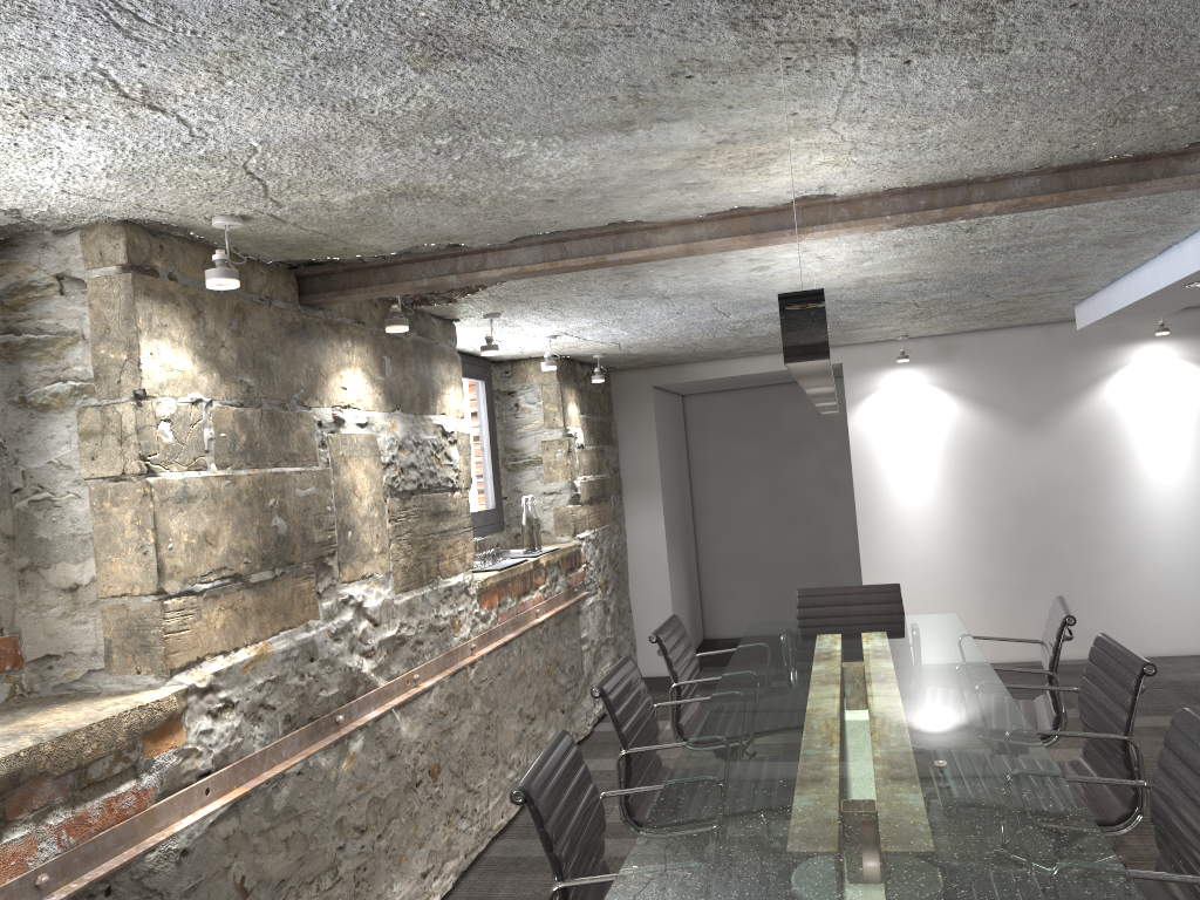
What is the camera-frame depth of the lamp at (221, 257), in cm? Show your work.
Opposite edges: (225, 214), (221, 291)
Real size across the line of sight ≈ 18.0 cm
Size in the image = √((225 − 221)² + (291 − 214)²) = 77 px
Focal length ≈ 1040 px
Depth = focal length × real size ÷ size in the image = 1040 × 18.0 ÷ 77 = 243.1 cm
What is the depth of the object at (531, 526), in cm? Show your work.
Opposite edges: (530, 494), (532, 551)
Real size across the line of sight ≈ 29.0 cm
Size in the image = √((532 − 530)² + (551 − 494)²) = 57 px
Depth = focal length × real size ÷ size in the image = 1040 × 29.0 ÷ 57 = 529.1 cm
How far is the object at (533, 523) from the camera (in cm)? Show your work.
Opposite edges: (529, 495), (534, 551)
Real size across the line of sight ≈ 29.1 cm
Size in the image = √((534 − 529)² + (551 − 495)²) = 56 px
Depth = focal length × real size ÷ size in the image = 1040 × 29.1 ÷ 56 = 540.4 cm
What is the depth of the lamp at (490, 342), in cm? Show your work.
Opposite edges: (491, 313), (489, 357)
Real size across the line of sight ≈ 18.2 cm
Size in the image = √((491 − 489)² + (357 − 313)²) = 44 px
Depth = focal length × real size ÷ size in the image = 1040 × 18.2 ÷ 44 = 430.2 cm
